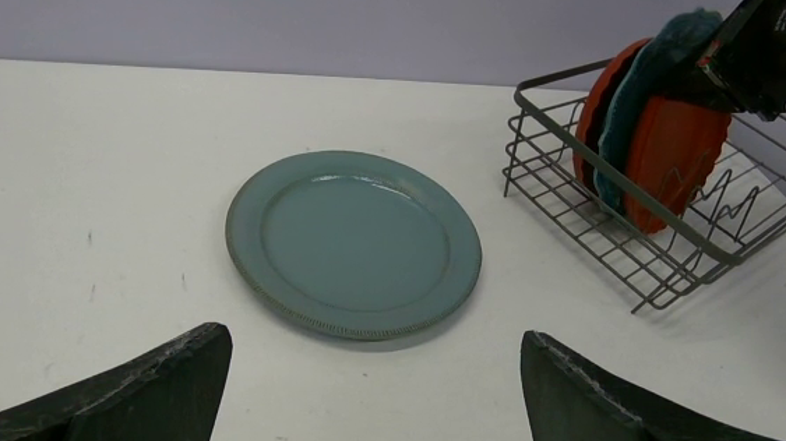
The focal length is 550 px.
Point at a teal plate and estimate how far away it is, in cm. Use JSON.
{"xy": [348, 240], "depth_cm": 47.8}
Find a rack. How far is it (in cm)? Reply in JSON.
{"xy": [751, 201], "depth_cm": 65.7}
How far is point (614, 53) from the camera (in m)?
0.75
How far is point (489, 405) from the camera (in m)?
0.41
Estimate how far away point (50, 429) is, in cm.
7.7
